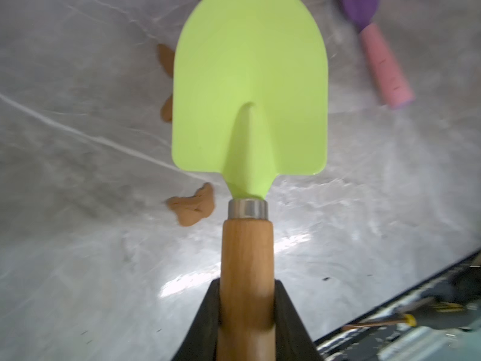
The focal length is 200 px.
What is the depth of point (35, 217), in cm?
17.0
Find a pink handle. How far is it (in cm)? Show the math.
Position in the image: (393, 85)
Opposite edges: (364, 28), (402, 105)
Apparent size = √((402 − 364)² + (105 − 28)²) = 86 px
Actual size ≈ 10.1 cm
Distance = focal length × actual size ÷ apparent size = 200 × 10.1 ÷ 86 = 23.5 cm
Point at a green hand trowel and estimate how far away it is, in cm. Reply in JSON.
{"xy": [251, 108], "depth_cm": 9.4}
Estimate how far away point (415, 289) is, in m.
0.29
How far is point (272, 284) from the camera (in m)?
0.08
